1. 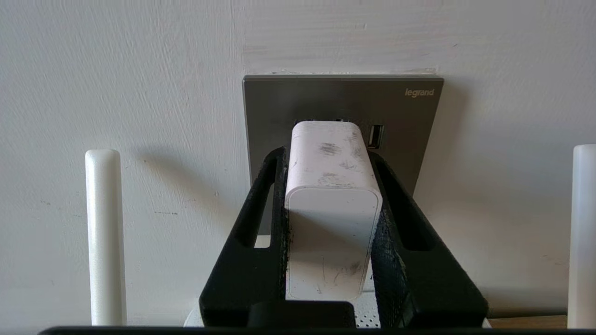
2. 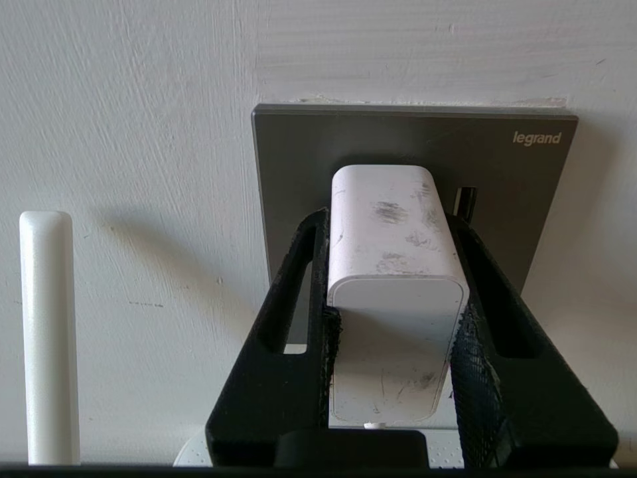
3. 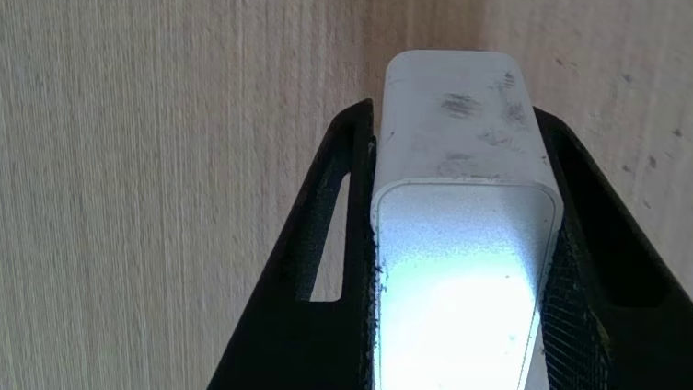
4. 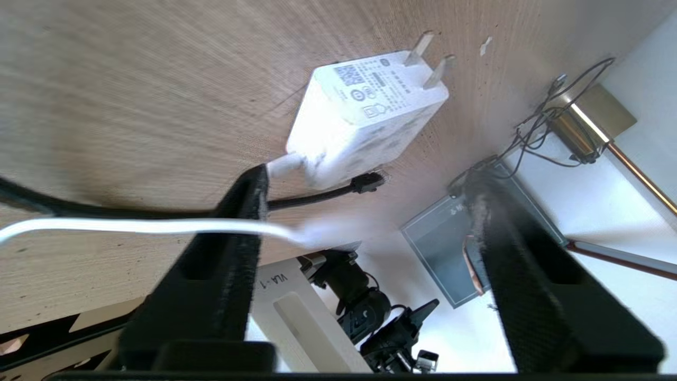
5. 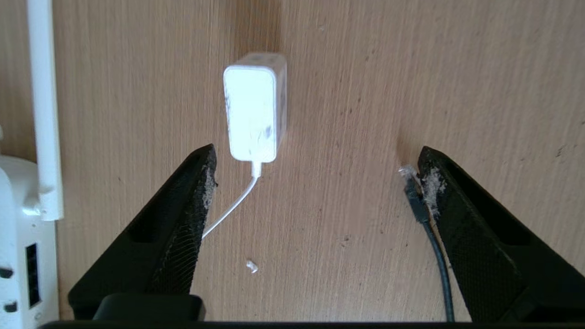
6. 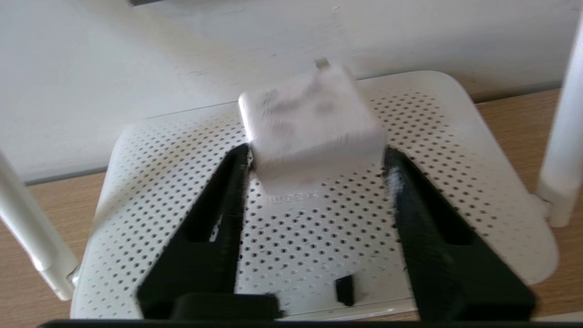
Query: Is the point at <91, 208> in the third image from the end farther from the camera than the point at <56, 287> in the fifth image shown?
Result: No
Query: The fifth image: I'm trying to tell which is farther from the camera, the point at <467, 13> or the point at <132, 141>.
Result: The point at <132, 141>
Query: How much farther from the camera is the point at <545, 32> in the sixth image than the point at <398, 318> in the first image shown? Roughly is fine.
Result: 133 millimeters
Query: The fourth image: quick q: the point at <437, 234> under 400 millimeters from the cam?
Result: No
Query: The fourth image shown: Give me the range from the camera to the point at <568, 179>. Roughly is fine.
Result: Approximately 837 millimeters
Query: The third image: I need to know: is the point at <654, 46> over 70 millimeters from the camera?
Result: Yes
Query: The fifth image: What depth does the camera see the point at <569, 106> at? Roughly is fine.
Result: Approximately 210 millimeters
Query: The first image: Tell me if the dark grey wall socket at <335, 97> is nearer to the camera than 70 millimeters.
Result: No
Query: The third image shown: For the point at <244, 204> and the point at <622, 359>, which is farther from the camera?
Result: The point at <244, 204>
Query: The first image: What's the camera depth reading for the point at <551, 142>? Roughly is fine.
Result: Approximately 159 millimeters
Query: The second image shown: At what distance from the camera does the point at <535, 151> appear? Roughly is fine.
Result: Approximately 115 millimeters
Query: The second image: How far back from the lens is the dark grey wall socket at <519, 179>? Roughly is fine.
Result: Approximately 120 millimeters
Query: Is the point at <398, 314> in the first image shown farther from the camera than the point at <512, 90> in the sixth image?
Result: No
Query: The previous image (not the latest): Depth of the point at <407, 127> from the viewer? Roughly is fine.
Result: Approximately 227 millimeters
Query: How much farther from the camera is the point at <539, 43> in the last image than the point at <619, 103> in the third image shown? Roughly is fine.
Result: 57 millimeters
